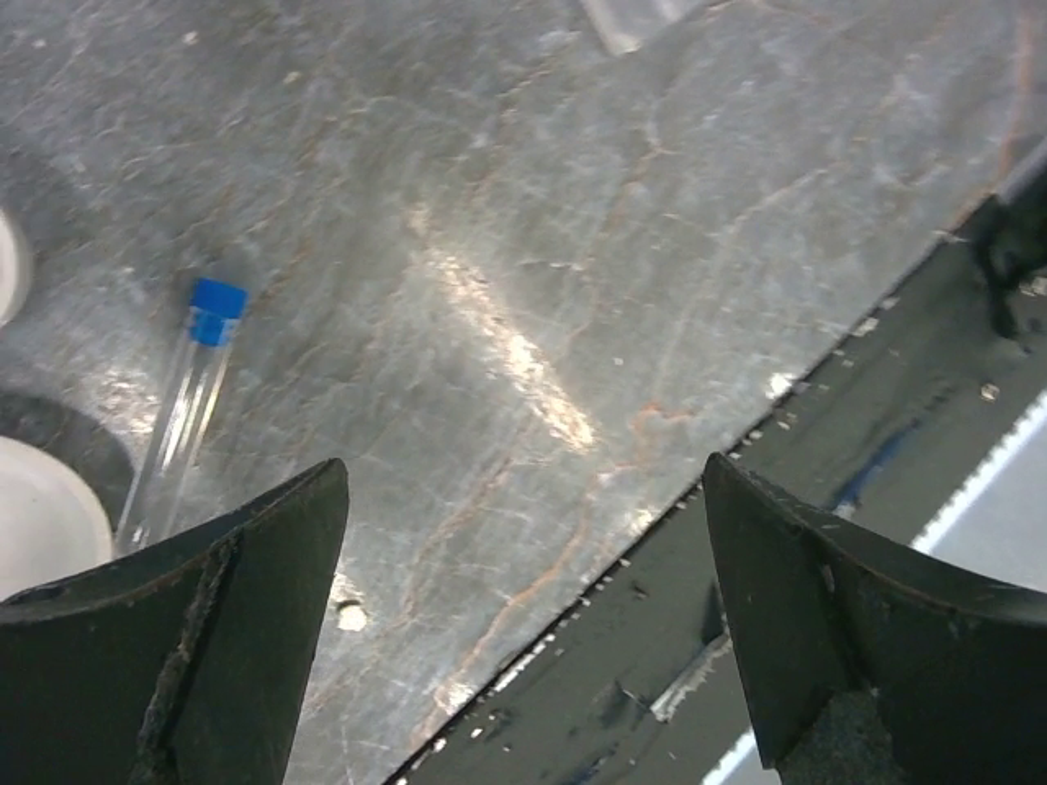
Question: How wide is the blue cap, for grasping purposes? Tell me briefly.
Answer: It measures about 1.3 cm.

Question: Taking depth into account, what's the distance between the blue-capped tube at pixel (151,522) and the small white dish at pixel (56,535)? Tell me briefly.
Answer: 2.6 cm

Question: Range to the blue-capped tube? Tell me briefly.
Answer: The blue-capped tube sits about 18.5 cm away.

